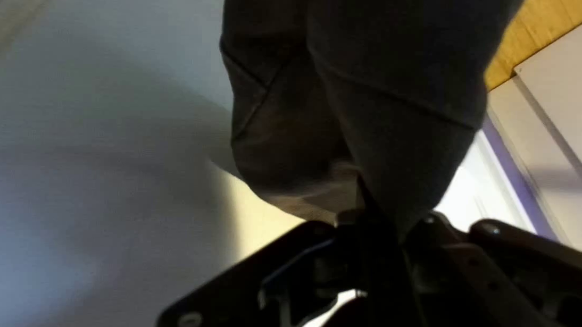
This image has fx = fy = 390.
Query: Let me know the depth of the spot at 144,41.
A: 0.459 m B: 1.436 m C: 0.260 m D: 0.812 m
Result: C
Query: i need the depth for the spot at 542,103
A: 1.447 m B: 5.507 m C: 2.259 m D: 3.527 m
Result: A
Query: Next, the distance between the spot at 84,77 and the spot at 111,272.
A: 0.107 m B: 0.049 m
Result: A
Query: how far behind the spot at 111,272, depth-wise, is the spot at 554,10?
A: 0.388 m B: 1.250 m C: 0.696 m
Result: B
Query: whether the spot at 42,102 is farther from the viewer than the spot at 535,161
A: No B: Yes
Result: A
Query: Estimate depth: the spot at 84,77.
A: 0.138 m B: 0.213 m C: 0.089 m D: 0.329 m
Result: B
